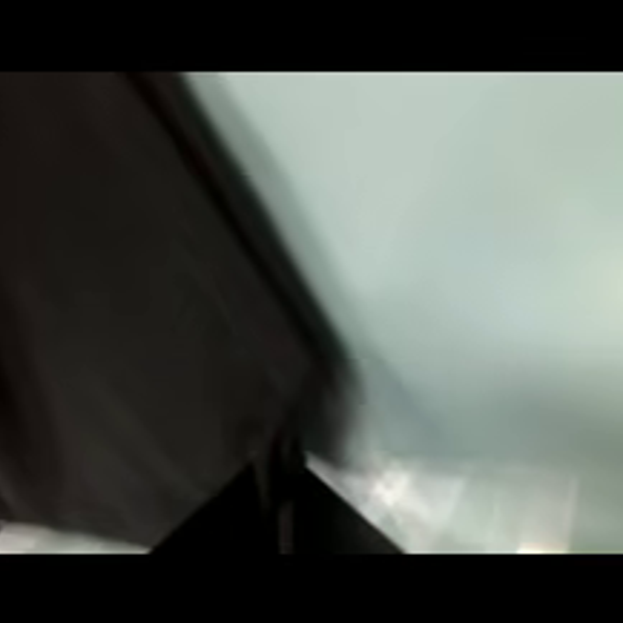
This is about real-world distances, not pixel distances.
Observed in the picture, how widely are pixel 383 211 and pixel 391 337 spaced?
31 millimetres

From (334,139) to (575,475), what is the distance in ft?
0.272

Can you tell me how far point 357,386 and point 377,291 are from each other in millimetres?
31

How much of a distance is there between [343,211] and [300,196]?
0.011m

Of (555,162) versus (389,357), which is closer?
(555,162)

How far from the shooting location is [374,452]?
0.172 metres

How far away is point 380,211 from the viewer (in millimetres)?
130

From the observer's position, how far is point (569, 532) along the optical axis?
145 mm

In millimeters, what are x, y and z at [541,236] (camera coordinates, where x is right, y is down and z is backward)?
(38, -12, -112)

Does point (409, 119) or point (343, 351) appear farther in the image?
point (343, 351)

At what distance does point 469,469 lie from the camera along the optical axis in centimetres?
15.4

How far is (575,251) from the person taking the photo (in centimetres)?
10.9

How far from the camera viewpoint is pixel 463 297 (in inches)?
5.11

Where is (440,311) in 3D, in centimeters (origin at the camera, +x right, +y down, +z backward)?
(2.6, 0.0, -13.5)

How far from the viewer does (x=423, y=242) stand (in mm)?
129

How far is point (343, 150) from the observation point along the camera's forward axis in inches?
5.03

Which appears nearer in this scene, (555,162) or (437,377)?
(555,162)

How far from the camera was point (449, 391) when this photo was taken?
5.73 inches

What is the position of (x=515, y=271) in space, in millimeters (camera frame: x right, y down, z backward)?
(36, -7, -118)
